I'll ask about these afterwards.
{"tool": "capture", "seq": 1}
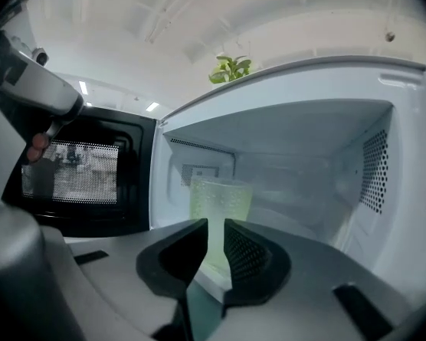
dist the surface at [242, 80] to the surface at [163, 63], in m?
Roughly 3.444 m.
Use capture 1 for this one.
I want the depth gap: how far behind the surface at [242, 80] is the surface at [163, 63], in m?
Roughly 1.967 m.
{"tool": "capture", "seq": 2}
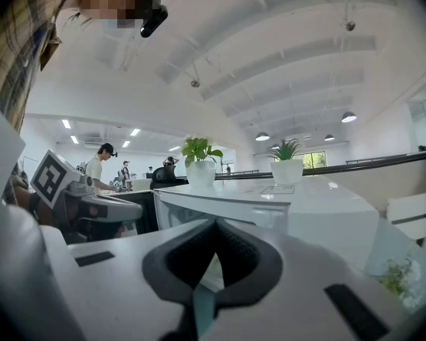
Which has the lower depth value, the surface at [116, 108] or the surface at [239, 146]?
The surface at [116, 108].
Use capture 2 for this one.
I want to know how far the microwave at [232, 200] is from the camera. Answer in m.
Roughly 0.159 m.
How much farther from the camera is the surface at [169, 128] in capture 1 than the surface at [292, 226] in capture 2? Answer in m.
0.095 m.
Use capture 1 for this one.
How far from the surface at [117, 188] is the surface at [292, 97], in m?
Roughly 0.283 m.
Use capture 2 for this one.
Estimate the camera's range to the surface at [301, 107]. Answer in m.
Roughly 3.123 m.
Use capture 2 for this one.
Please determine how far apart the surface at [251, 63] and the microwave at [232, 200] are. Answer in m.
Roughly 3.583 m.
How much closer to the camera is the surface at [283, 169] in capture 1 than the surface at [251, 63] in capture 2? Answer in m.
1.915 m.
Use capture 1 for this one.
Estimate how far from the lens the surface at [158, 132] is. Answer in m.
Roughly 0.208 m.
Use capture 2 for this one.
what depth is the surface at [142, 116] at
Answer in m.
Roughly 2.517 m.
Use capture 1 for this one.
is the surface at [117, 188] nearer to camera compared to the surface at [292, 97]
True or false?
False.
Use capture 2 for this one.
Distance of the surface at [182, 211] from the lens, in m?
Roughly 0.387 m.
